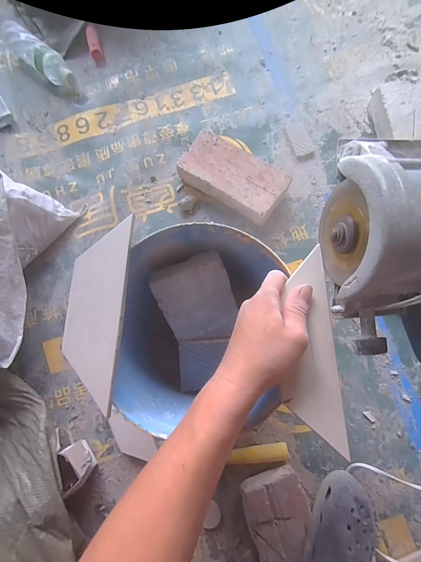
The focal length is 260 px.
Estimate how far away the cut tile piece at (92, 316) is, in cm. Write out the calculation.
Edges: (133, 215), (106, 417)
Real size: about 21.9 cm
Size in the image = sqrt((133 - 106)^2 + (417 - 215)^2) = 204 px
Distance from the camera = focal length * real size / size in the image = 260 * 21.9 / 204 = 27.9 cm
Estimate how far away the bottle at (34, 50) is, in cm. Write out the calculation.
Edges: (0, 28), (78, 85)
Real size: about 22.5 cm
Size in the image = sqrt((78 - 0)^2 + (85 - 28)^2) = 97 px
Distance from the camera = focal length * real size / size in the image = 260 * 22.5 / 97 = 60.3 cm
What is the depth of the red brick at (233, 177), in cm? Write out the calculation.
Edges: (187, 149), (279, 202)
Real size: about 22.5 cm
Size in the image = sqrt((279 - 187)^2 + (202 - 149)^2) = 106 px
Distance from the camera = focal length * real size / size in the image = 260 * 22.5 / 106 = 55.2 cm
